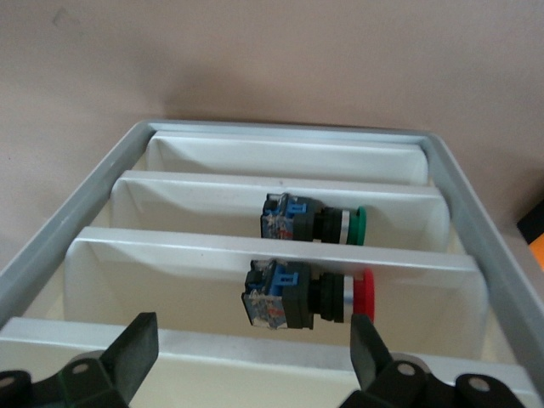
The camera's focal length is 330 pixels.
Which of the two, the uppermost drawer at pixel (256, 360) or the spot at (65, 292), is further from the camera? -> The spot at (65, 292) is further away.
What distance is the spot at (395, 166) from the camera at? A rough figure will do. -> About 30 cm.
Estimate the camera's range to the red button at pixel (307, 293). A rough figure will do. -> That's 19 cm.
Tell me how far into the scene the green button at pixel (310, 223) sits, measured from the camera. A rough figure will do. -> Roughly 24 cm from the viewpoint.
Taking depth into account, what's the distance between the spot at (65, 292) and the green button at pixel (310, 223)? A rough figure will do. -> approx 17 cm
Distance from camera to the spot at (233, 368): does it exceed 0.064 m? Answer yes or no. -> Yes.
